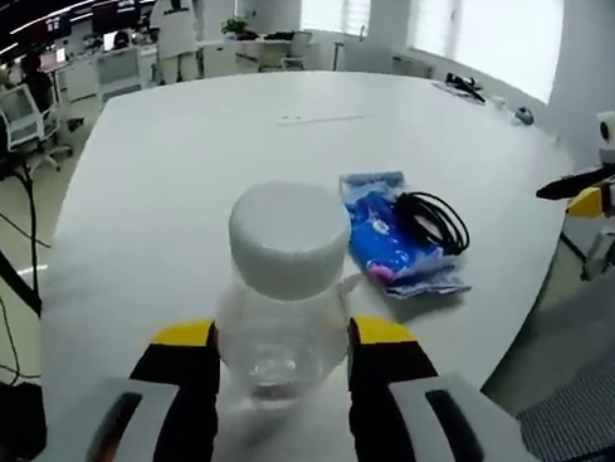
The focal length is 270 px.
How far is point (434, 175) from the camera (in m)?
0.443
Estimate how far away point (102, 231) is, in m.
0.295
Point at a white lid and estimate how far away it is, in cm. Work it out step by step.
Pixel: (289, 227)
Edge pixels: (230, 241), (347, 241)
Span in pixels = 347 - 230 = 117 px
Physical span ~ 3.0 cm
Distance from the camera = focal length * physical span / span in pixels = 270 * 3.0 / 117 = 6.9 cm
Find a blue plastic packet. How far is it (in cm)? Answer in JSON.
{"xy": [409, 267], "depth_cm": 23.5}
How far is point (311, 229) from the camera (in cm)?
6.5
